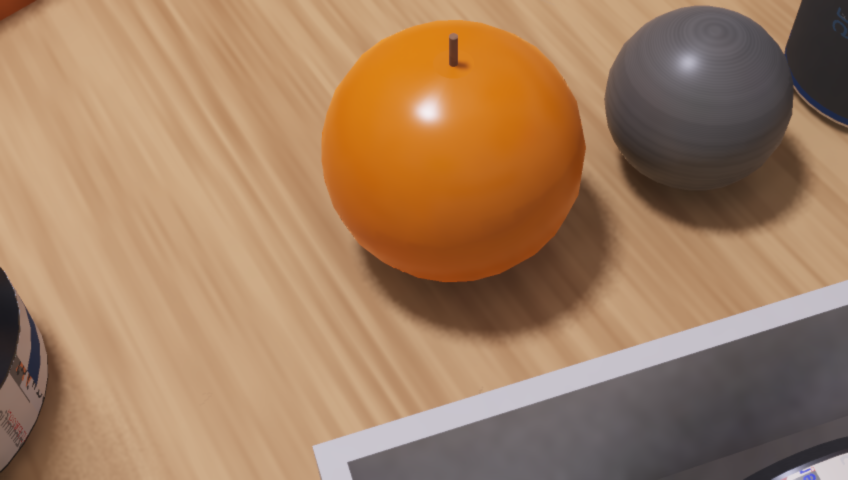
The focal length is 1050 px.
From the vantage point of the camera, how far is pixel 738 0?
41.5 cm

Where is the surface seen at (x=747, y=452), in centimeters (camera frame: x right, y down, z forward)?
(9.2, 6.0, 29.8)

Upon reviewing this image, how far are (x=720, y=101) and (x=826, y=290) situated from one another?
8.7 cm

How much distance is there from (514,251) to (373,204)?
1.69 inches

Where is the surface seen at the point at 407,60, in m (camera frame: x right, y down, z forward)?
(-0.005, -0.050, 0.296)

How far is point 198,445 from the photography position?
30.6 cm

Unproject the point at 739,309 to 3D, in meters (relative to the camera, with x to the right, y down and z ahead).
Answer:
(0.099, 0.022, 0.330)

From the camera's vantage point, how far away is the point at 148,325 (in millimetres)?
330

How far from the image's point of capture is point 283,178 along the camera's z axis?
0.365 metres

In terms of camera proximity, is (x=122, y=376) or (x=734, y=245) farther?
(x=734, y=245)

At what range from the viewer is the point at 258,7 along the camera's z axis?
417 millimetres

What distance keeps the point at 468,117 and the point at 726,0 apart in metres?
0.180

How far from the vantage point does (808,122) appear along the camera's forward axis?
37.6cm

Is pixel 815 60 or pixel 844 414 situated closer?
pixel 844 414

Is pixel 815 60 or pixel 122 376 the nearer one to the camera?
pixel 122 376

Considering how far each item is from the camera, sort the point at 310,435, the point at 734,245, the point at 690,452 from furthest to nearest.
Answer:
1. the point at 734,245
2. the point at 310,435
3. the point at 690,452

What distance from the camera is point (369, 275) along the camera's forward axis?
1.116 feet

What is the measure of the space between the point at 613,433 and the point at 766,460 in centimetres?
6.6

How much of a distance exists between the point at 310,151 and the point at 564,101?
4.23 inches

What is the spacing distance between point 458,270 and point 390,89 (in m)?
0.056

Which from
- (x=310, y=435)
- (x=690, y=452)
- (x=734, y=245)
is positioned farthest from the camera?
(x=734, y=245)

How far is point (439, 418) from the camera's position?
227 millimetres

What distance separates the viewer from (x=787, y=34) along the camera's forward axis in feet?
1.322
